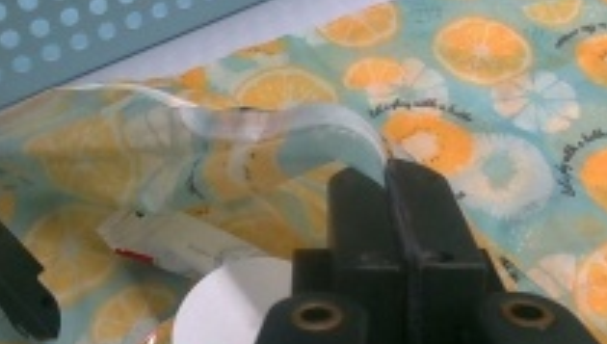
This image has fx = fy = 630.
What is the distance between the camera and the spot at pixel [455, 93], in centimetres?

31.0 centimetres.

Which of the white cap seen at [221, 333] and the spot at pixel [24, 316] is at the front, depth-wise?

The white cap seen at [221, 333].

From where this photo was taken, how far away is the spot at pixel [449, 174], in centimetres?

27.5 centimetres.

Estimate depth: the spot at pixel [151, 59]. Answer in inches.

13.6 inches.

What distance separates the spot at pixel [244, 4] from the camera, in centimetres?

36.3 centimetres.

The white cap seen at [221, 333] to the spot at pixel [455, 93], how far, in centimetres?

20.1 centimetres.

